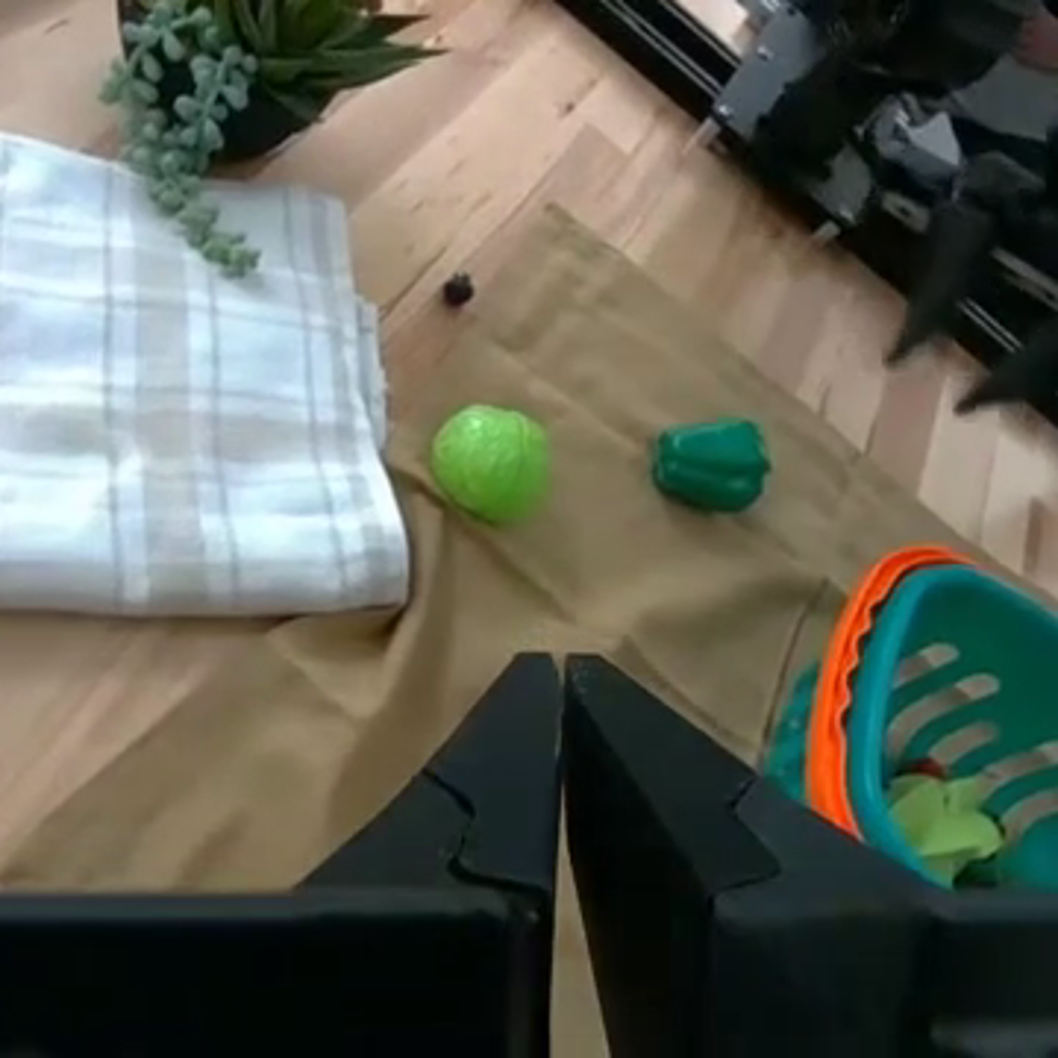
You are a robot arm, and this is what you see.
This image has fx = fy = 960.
If the column index for the green ball were accidentally copied from the green pepper at (706, 454), would it be too small or too large, with columns numbered left to right?
(1) too large
(2) too small
Answer:
(1)
If a scanner read the photo column by column starting from the right, which would it reach first: the green ball or the green pepper at (706, 454)?
(1) the green ball
(2) the green pepper
Answer:
(2)
